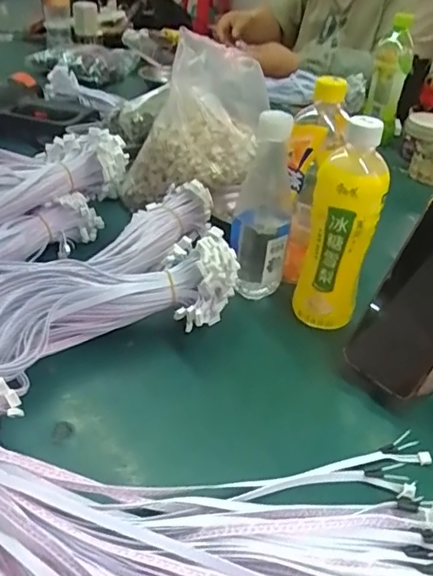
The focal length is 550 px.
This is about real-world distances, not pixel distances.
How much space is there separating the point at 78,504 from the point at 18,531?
4.2cm

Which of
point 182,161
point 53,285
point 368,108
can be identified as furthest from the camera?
point 368,108

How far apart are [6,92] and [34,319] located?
0.652 meters

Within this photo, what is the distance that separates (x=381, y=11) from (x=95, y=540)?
3.976ft

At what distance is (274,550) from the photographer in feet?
1.080

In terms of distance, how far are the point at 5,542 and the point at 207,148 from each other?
1.683 ft

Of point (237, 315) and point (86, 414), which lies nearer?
point (86, 414)

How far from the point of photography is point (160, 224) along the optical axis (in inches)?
25.12

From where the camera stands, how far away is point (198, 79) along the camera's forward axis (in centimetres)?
67.0

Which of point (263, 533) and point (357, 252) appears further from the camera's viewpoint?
point (357, 252)

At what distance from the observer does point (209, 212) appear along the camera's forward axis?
2.150 feet

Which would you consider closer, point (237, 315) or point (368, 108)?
point (237, 315)

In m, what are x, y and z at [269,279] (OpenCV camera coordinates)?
(0.057, -0.008, 0.588)

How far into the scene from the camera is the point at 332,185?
1.552 feet

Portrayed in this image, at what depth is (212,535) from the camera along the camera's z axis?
0.333 meters

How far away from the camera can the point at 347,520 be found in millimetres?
351

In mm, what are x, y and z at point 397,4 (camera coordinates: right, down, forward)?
(380, -593, 1170)

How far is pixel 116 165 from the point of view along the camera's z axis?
25.36 inches

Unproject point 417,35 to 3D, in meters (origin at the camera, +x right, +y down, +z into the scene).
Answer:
(0.417, -0.523, 1.152)

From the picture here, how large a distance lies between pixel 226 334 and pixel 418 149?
533 millimetres

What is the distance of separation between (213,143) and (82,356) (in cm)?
32.9

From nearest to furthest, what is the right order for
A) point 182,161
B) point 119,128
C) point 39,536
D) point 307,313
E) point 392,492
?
point 39,536, point 392,492, point 307,313, point 182,161, point 119,128

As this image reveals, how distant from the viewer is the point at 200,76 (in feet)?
2.184
